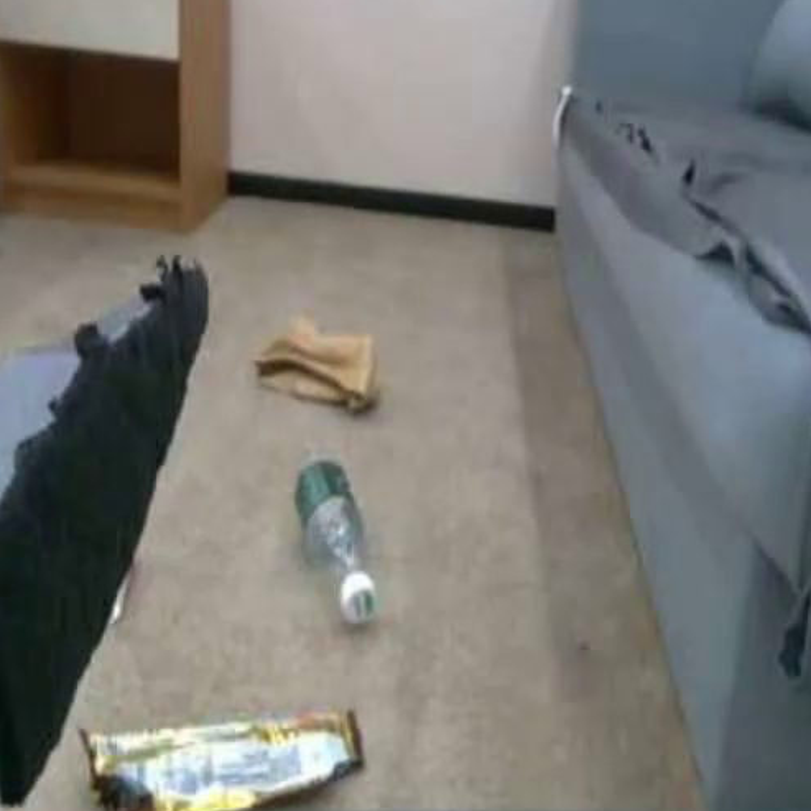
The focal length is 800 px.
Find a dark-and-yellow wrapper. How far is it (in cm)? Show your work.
Position in the image: (168, 777)
Edges: (92, 783), (362, 760)
Apparent span = sqrt((362 - 92)^2 + (783 - 760)^2) = 271 px
Real span ≈ 19.3 cm
Depth = focal length * real span / apparent span = 800 * 19.3 / 271 = 57.0 cm
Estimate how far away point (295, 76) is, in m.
1.963
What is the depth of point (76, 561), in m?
0.079
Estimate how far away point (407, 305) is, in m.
1.490
